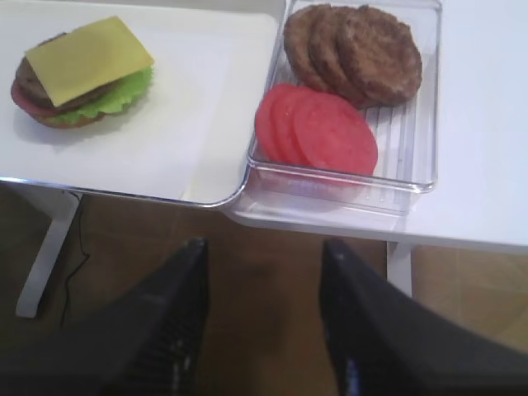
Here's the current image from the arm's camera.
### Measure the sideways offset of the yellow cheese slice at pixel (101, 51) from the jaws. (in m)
Left by 0.143 m.

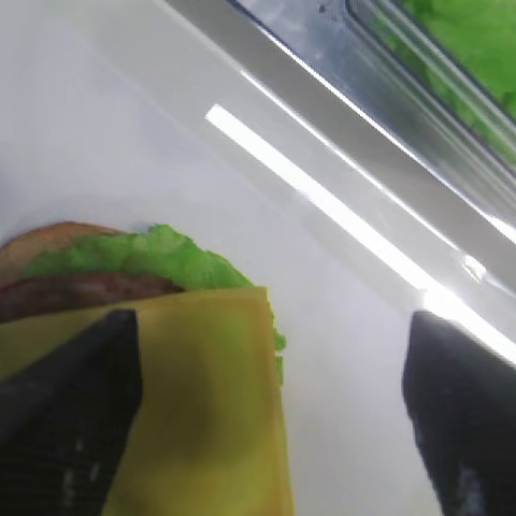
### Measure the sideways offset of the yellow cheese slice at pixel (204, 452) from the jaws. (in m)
Left by 0.022 m.

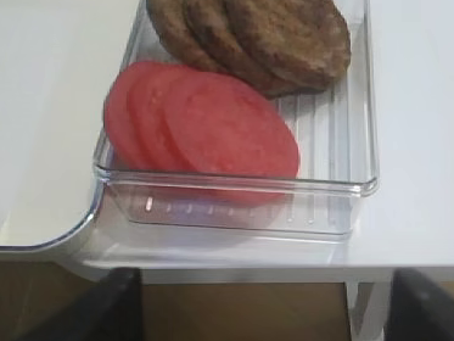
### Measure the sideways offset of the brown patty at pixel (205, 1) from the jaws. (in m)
Left by 0.033 m.

